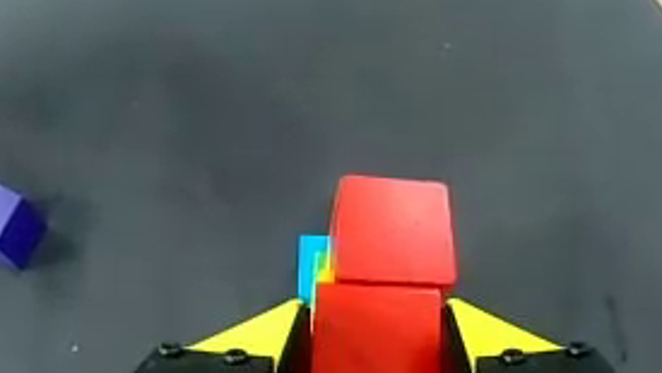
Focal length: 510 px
**Do you think the red cube at (391, 225) or the purple cube at (1, 217) is closer to the camera?**
the red cube

**Do you know how wide the red cube at (391, 225) is in m? A rough figure will do.**
approx. 0.03 meters

**Please compute the straight-line distance between the red cube at (391, 225) and the purple cube at (1, 217). In m, please. A rough figure will do.**
approx. 0.20 meters

